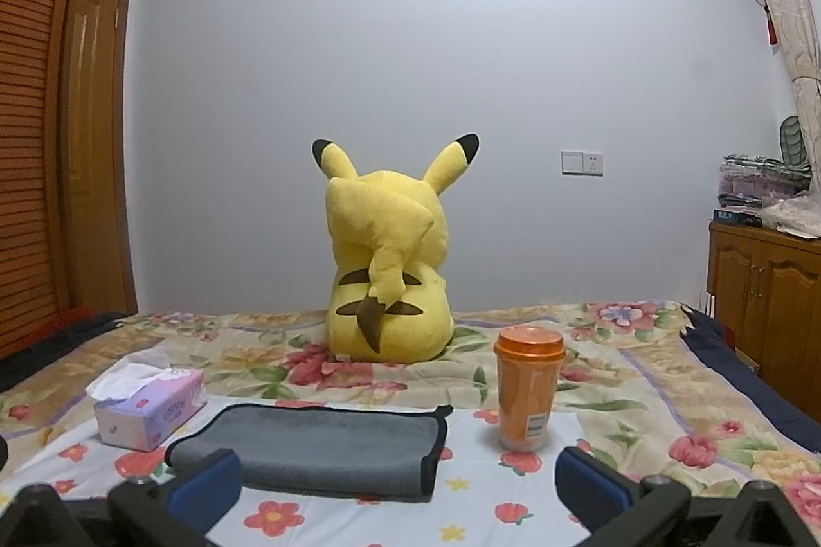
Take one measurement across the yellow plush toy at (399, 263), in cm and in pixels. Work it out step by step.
True size ≈ 36.3 cm
Edge pixels: (396, 173), (404, 363)
Size in the image = √((404 - 396)² + (363 - 173)²) = 190 px
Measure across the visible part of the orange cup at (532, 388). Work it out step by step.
True size ≈ 6.6 cm
Edge pixels: (499, 388), (555, 388)
Size in the image = 555 - 499 = 56 px
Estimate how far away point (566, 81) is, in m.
1.623
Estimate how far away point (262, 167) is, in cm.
184.6
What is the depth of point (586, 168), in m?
1.722
